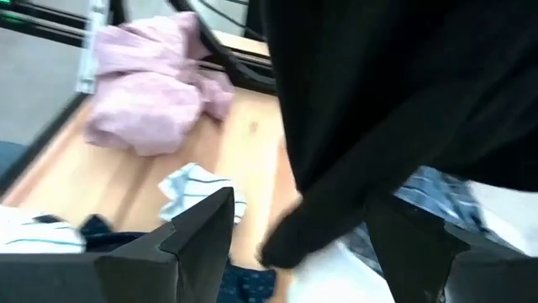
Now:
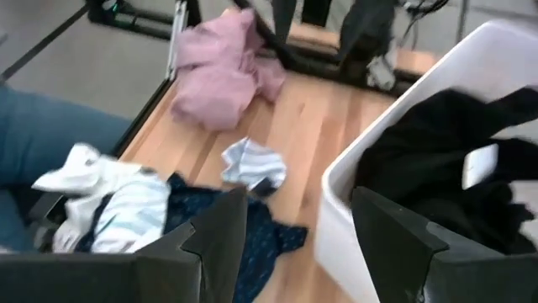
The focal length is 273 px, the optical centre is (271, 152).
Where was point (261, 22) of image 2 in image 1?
[205, 29]
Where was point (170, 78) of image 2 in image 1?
[83, 91]
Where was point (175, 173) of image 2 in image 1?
[94, 216]
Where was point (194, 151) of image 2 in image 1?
[120, 185]
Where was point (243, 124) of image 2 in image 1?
[185, 148]
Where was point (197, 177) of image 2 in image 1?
[126, 218]
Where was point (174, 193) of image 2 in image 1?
[92, 246]
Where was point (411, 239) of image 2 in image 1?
on the gripper
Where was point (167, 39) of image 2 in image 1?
[82, 44]
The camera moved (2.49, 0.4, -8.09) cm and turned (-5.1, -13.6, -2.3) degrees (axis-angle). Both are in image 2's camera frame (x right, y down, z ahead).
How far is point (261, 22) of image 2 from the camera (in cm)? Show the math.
Match in image 1: (205, 29)
Lens distortion: small
Corrected for the turn = (205, 29) rotated by (5.1, 13.6, 2.3) degrees = (275, 1)
Disparity in y = 1 - 22 = -21 px
Pixels from centre = 1 - 152 = -151 px
Depth = (focal length · move down - pixels from centre · move ahead) / disparity = (273 · 0.4 - (-151) · (-8.09)) / (-21) = (109.2 - 1221.59) / (-21) = -1112.39 / (-21) = 53.0 cm
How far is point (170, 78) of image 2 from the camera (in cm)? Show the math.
Match in image 1: (83, 91)
Lens distortion: small
Corrected for the turn = (83, 91) rotated by (5.1, 13.6, 2.3) degrees = (166, 68)
Disparity in y = 68 - 78 = -10 px
Pixels from centre = 68 - 152 = -84 px
Depth = (focal length · move down - pixels from centre · move ahead) / disparity = (273 · 0.4 - (-84) · (-8.09)) / (-10) = (109.2 - 679.56) / (-10) = -570.36 / (-10) = 57.0 cm
